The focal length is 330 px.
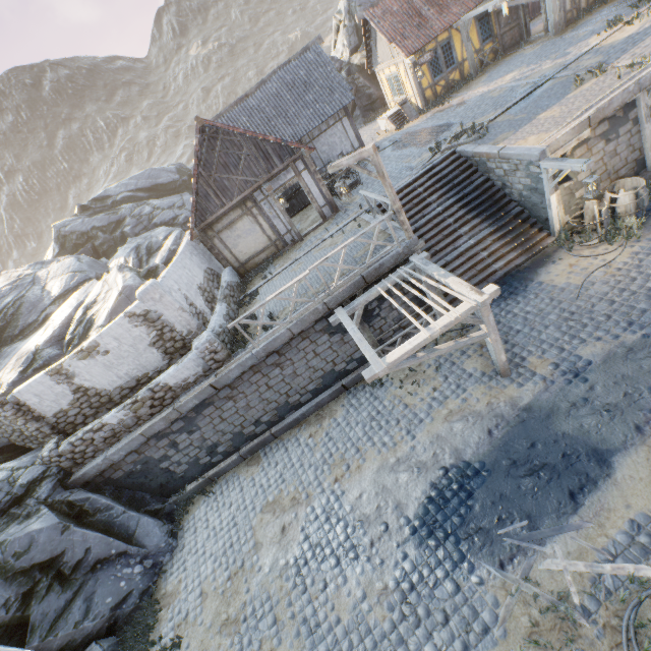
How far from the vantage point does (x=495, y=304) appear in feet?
36.0

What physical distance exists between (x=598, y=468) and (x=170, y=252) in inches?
876

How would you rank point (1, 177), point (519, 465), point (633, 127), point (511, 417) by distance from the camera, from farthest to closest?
point (1, 177) → point (633, 127) → point (511, 417) → point (519, 465)

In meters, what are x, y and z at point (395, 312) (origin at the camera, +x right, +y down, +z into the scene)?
(2.39, -0.44, 11.18)

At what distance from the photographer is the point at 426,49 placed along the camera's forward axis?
17984 millimetres

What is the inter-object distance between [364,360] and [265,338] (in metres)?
3.63

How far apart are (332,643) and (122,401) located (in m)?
9.47

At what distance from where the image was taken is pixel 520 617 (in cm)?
582

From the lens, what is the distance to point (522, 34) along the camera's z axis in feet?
59.7

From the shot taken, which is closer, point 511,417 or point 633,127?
point 511,417

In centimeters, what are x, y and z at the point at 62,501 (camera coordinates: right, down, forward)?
(-841, 564, 1041)

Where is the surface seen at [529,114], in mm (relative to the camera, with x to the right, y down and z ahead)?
(7519, -7781, 12000)

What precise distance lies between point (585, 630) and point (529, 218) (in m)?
11.5

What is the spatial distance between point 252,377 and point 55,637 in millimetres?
8288

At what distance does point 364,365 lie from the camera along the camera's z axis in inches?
458

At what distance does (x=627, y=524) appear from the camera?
593 cm

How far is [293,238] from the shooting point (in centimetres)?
1521

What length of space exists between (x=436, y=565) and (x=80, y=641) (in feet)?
33.7

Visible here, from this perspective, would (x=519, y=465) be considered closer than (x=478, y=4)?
Yes

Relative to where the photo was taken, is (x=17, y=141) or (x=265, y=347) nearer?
(x=265, y=347)

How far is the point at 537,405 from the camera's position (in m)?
8.10

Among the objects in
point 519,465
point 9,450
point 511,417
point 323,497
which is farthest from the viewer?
point 9,450

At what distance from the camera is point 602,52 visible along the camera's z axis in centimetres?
1233
